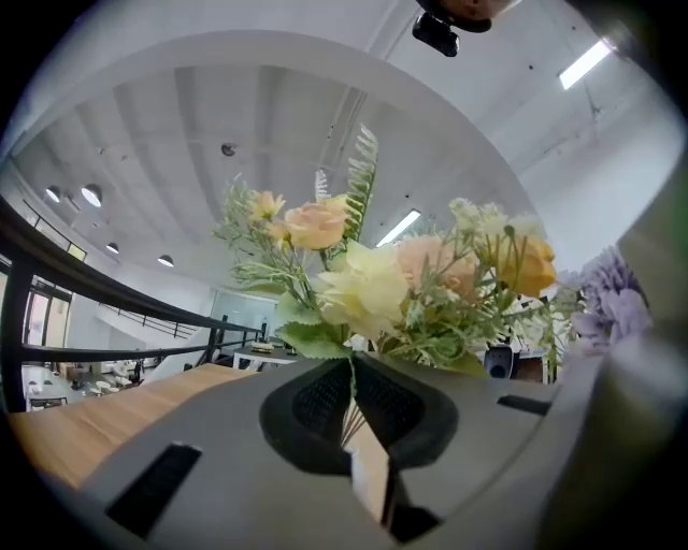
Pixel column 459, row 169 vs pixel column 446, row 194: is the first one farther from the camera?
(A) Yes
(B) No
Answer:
(B)
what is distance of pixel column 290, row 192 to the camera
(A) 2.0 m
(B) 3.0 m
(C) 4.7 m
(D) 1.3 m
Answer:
(B)
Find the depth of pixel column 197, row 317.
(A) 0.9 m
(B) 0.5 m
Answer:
(A)
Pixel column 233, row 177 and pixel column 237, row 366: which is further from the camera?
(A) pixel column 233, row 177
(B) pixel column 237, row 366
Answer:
(A)
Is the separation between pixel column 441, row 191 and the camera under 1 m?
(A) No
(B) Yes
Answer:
(A)
